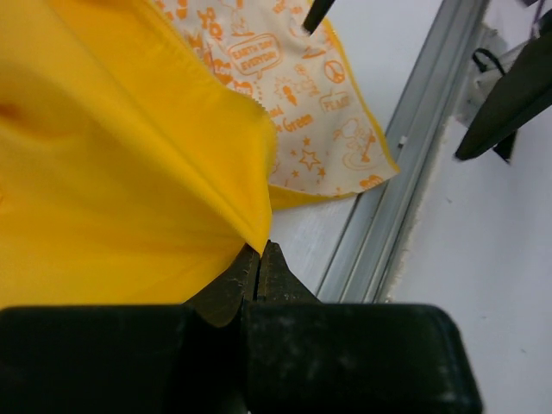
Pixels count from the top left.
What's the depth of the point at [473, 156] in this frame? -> 0.161 meters
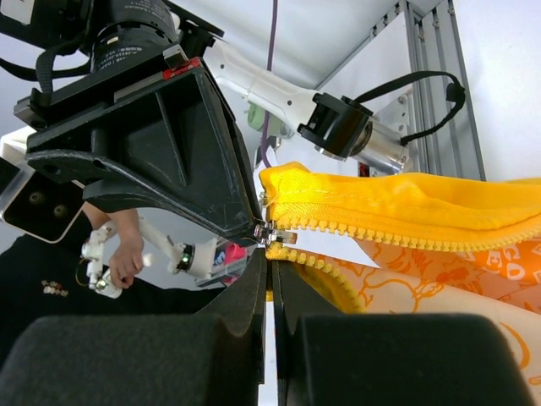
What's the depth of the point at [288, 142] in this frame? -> 0.907 meters
